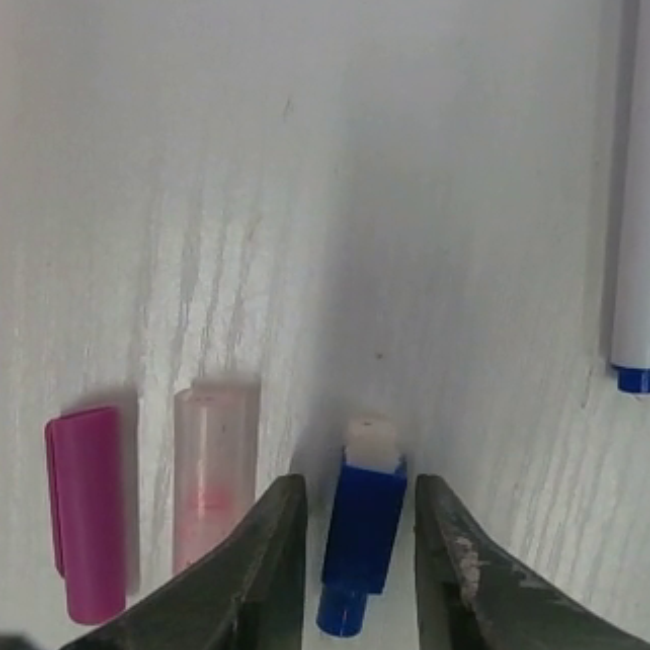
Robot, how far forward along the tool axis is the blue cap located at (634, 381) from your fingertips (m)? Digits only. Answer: 0.009
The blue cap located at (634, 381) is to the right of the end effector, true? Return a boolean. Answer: True
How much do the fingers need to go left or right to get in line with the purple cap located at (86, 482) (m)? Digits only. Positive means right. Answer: -0.049
